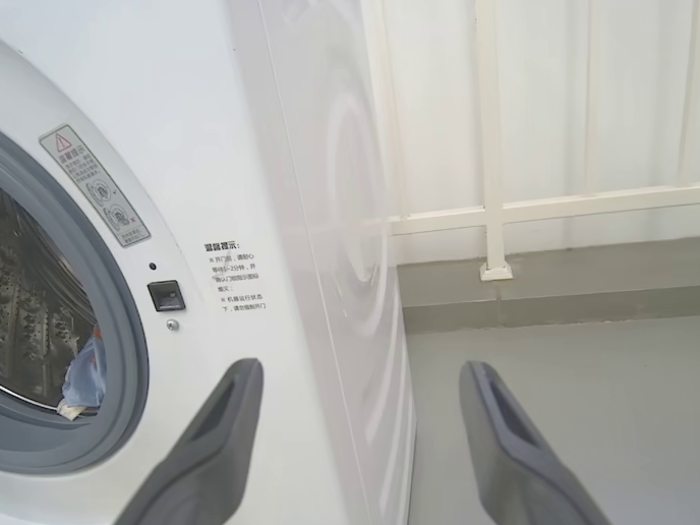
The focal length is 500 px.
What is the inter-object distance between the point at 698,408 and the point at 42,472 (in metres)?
0.88

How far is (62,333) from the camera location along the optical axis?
2.055 ft

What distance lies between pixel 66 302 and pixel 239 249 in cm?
50.2

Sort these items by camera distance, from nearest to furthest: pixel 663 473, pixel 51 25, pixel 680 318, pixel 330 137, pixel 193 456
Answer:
1. pixel 193 456
2. pixel 51 25
3. pixel 330 137
4. pixel 663 473
5. pixel 680 318

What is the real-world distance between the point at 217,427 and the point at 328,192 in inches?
12.21

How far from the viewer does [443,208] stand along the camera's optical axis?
111.8 centimetres

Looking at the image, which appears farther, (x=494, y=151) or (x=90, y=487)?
(x=494, y=151)

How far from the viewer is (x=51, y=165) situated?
30.9 centimetres

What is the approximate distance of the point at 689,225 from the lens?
112.1 centimetres

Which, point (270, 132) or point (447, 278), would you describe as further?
point (447, 278)

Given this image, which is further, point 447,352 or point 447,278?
point 447,278

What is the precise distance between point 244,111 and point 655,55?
3.268 feet

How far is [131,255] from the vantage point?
0.33 m

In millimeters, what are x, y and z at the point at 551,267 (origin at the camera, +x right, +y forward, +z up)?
(456, 1127, -12)

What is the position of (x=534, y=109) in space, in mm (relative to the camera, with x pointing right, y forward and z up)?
(374, 1026, 310)

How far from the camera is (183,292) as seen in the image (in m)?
0.33

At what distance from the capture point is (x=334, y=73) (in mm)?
427

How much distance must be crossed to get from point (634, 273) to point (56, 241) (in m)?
1.07

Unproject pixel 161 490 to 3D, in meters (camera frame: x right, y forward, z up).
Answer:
(-0.028, 0.070, -0.033)

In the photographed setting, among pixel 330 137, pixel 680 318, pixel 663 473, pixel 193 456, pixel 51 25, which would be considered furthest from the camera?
pixel 680 318

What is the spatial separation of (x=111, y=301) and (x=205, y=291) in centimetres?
8.6

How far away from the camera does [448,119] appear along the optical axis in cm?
104.9

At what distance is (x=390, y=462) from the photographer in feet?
1.81
